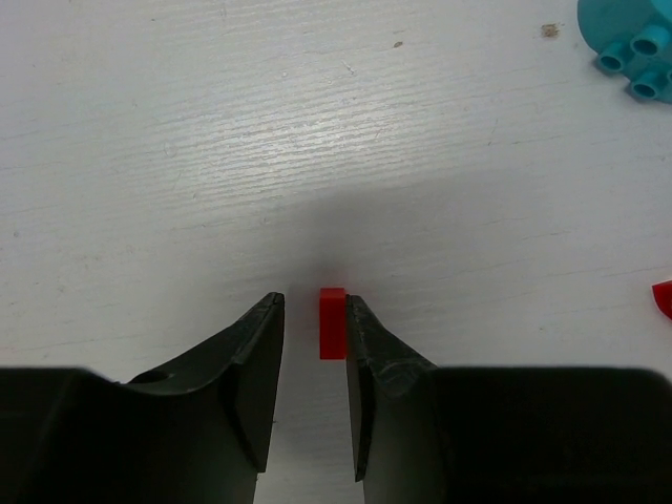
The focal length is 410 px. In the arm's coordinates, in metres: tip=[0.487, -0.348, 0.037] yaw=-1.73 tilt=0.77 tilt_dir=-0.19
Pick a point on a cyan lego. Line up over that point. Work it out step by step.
Cyan lego: at (635, 47)
Where the gripper would land: (313, 293)
Offset right in the picture ≈ 0.104 m
Offset up in the picture ≈ 0.086 m
Picture right, in the arm's axes = (cos(yaw), sin(yaw)) = (cos(-1.73), sin(-1.73)) = (-0.159, -0.987)
Picture up, in the arm's axes = (-sin(yaw), cos(yaw)) = (0.987, -0.159)
Move = offset right · picture right + offset up · picture up = 0.104 · (-0.159, -0.987) + 0.086 · (0.987, -0.159) = (0.068, -0.116) m
Target = tip + move = (0.487, -0.348) + (0.068, -0.116) = (0.555, -0.464) m
Length of the move = √(0.068² + (-0.116)²) = 0.134 m
Lined up before the move (within 0.02 m)? 0.134 ≥ 0.02, so no
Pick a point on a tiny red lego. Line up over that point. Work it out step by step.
Tiny red lego: at (333, 324)
Where the gripper would land: (313, 293)
Offset right in the picture ≈ 0.008 m
Offset up in the picture ≈ -0.011 m
Picture right, in the arm's axes = (cos(yaw), sin(yaw)) = (cos(-1.73), sin(-1.73)) = (-0.159, -0.987)
Picture up, in the arm's axes = (-sin(yaw), cos(yaw)) = (0.987, -0.159)
Move = offset right · picture right + offset up · picture up = 0.008 · (-0.159, -0.987) + (-0.011) · (0.987, -0.159) = (-0.012, -0.006) m
Target = tip + move = (0.487, -0.348) + (-0.012, -0.006) = (0.475, -0.354) m
Length of the move = √((-0.012)² + (-0.006)²) = 0.013 m
Lined up before the move (within 0.02 m)? 0.013 < 0.02, so yes
